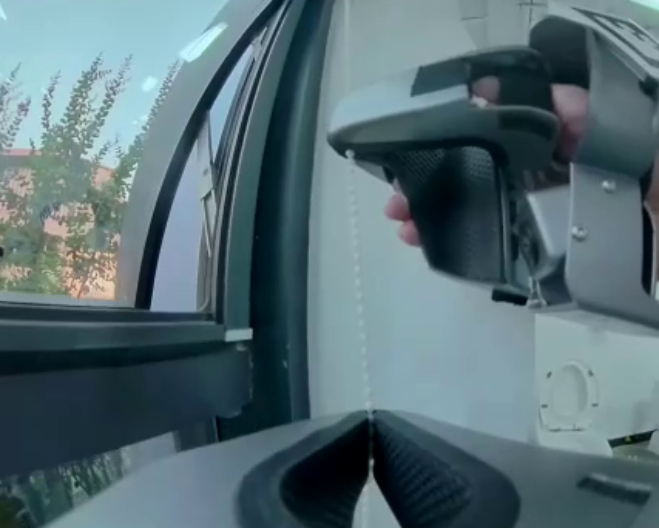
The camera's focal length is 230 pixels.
depth order the spot at pixel 448,351 vs the spot at pixel 582,291 - farther	spot at pixel 448,351
sensor-to-spot at pixel 348,204 distance (cm)	26.3
direct distance the spot at pixel 227,243–the spot at pixel 170,199 (cm)	22.1
estimated depth of the spot at pixel 170,199 (cm)	34.8
Euclidean the spot at pixel 348,204–the spot at pixel 443,122 (cm)	16.7
